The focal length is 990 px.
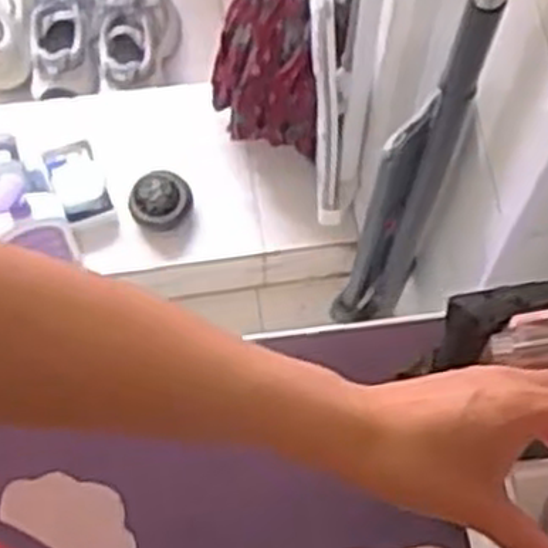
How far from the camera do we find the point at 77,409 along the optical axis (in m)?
0.40

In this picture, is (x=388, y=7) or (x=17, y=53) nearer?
(x=388, y=7)

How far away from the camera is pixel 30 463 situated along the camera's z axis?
0.56 metres

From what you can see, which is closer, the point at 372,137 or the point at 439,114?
the point at 439,114

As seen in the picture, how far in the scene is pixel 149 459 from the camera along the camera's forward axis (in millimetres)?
562

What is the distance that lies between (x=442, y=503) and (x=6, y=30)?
1209 millimetres

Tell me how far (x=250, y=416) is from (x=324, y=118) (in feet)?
2.49

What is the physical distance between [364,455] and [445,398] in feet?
0.14

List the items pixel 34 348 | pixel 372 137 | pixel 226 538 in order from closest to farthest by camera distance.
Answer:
pixel 34 348, pixel 226 538, pixel 372 137

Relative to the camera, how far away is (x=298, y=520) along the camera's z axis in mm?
550

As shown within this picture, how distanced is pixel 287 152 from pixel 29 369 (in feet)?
3.29

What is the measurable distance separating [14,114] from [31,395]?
108.7 cm

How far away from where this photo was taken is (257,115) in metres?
1.29

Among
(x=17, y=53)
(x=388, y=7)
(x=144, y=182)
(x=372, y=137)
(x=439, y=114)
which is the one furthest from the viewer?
(x=17, y=53)

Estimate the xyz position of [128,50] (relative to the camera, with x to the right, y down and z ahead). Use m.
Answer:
(-0.211, -0.323, 1.470)

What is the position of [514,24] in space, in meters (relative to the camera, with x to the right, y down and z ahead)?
(0.206, -0.212, 0.868)

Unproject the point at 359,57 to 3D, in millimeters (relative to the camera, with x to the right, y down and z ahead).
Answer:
(93, -233, 1094)

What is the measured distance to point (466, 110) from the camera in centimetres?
87.7

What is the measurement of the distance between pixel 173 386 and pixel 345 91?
0.79 metres

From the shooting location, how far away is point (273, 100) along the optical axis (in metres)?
1.26

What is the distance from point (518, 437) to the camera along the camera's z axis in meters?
0.40

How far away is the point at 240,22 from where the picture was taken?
1193 mm

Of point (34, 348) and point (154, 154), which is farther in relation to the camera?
point (154, 154)
